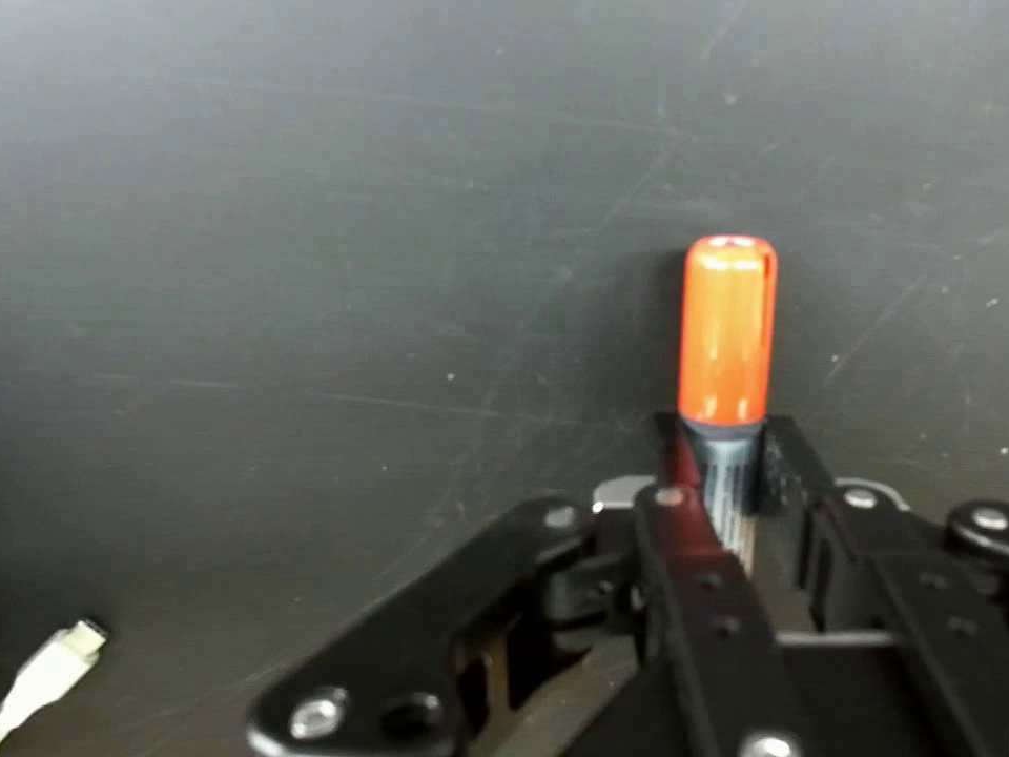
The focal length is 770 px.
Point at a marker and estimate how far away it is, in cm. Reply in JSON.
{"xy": [729, 261], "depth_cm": 15.0}
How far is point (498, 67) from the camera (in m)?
0.153
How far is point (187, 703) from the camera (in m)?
0.208
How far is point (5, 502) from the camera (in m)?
0.182
